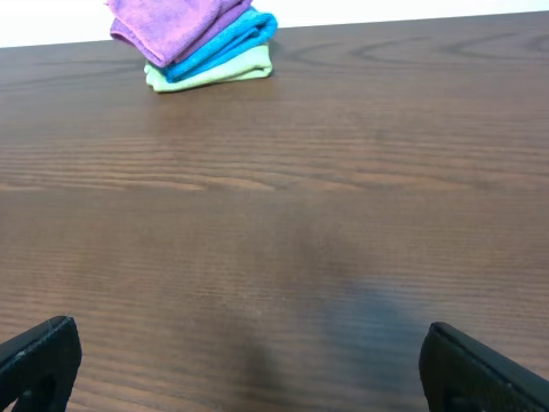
sideways move to the cloth near 161,26: Left 0.097 m.
the cloth near 161,26 vertical offset from gripper line, end-effector frame: Up 0.070 m.
fingertips to the cloth near 161,26 along approach axis: 0.386 m.
